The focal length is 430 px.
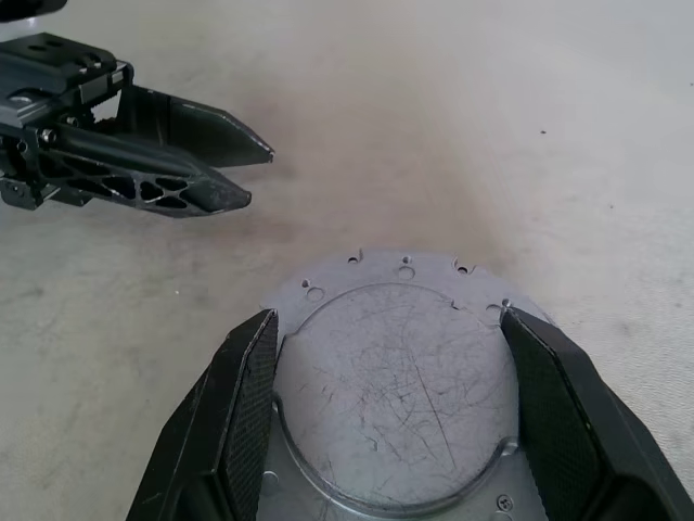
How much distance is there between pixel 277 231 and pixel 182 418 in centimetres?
12.1

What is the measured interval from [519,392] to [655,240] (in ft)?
0.35

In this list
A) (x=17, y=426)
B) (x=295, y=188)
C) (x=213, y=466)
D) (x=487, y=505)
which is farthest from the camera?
(x=295, y=188)

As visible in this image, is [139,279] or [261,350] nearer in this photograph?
[261,350]

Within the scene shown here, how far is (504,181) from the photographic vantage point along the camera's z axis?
184 mm

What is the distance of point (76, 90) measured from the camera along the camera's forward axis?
0.15 meters

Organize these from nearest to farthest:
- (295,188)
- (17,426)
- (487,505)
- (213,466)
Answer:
(213,466) < (487,505) < (17,426) < (295,188)

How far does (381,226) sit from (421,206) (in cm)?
2.0

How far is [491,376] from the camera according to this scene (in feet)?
0.32

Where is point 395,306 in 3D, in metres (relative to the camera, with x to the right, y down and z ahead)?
(0.014, 0.012, 0.110)

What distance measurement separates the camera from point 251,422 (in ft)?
0.25

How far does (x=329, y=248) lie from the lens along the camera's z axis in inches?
6.85

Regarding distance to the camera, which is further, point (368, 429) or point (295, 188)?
point (295, 188)

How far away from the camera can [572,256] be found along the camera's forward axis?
0.16m

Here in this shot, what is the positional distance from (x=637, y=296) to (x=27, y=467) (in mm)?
204

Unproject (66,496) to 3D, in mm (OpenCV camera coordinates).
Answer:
(-81, 70, 123)

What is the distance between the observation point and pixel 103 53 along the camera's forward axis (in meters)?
0.17

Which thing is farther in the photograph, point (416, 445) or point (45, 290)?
point (45, 290)

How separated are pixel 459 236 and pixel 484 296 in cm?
6.1

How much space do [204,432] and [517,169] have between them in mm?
171

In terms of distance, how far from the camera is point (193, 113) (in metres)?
0.19

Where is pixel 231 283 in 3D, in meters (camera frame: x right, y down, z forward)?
(-0.043, 0.009, 0.167)

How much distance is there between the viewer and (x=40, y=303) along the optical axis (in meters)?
0.17
